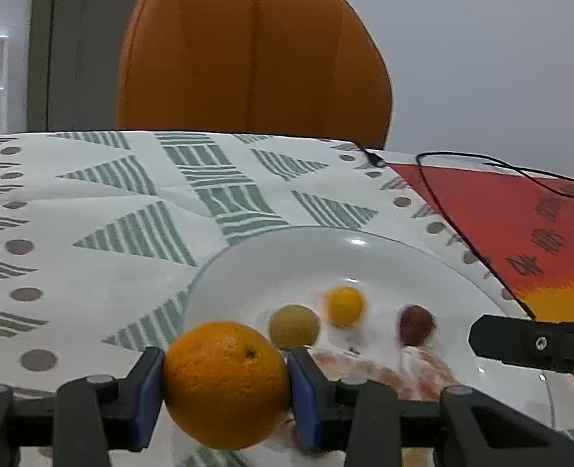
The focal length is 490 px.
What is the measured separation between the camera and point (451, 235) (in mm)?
404

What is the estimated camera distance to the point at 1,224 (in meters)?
0.281

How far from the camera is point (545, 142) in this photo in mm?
846

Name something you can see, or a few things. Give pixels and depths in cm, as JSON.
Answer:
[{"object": "large orange", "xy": [225, 384], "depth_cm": 13.1}]

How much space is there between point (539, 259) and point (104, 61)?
57.03 inches

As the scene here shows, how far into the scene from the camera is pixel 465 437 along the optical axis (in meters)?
0.077

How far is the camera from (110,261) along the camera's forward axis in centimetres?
28.3

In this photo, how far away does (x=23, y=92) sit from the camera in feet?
4.537

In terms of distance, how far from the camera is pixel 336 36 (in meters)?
0.766

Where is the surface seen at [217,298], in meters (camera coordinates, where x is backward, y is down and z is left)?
(-0.244, 0.033, 0.035)

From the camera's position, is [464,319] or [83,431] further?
[464,319]

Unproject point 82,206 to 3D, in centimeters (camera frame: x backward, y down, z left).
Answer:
(-32.0, -2.0, 14.3)

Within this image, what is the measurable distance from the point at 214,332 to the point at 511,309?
275 mm

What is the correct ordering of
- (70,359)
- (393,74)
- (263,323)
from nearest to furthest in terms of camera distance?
(70,359), (263,323), (393,74)

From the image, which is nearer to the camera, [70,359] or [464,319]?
[70,359]

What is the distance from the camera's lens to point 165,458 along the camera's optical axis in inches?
7.56

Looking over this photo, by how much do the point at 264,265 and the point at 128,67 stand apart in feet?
1.330

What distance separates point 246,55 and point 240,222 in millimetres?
457
